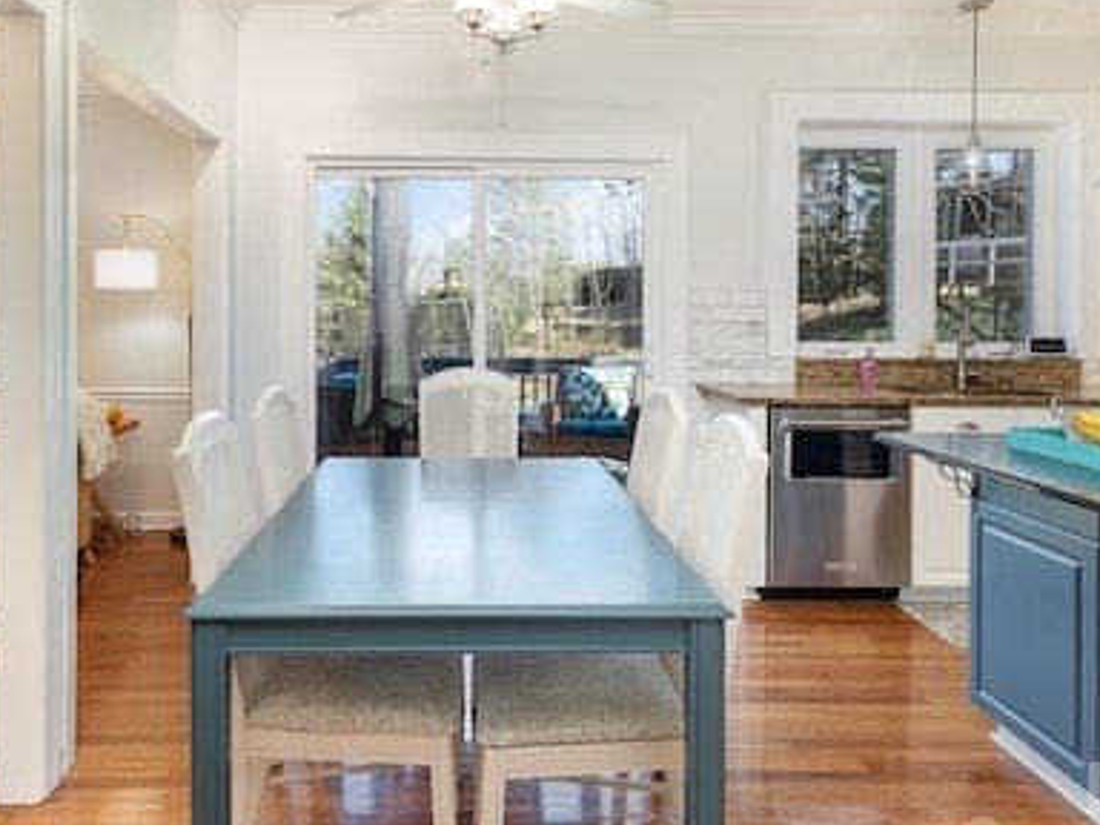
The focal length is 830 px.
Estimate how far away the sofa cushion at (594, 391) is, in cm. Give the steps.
Edge pixels: (561, 390), (636, 390)
Physical size: about 36.6 cm
Size in the image = 636 - 561 = 75 px
Distance from the camera = focal length * physical size / size in the image = 830 * 36.6 / 75 = 405.0 cm
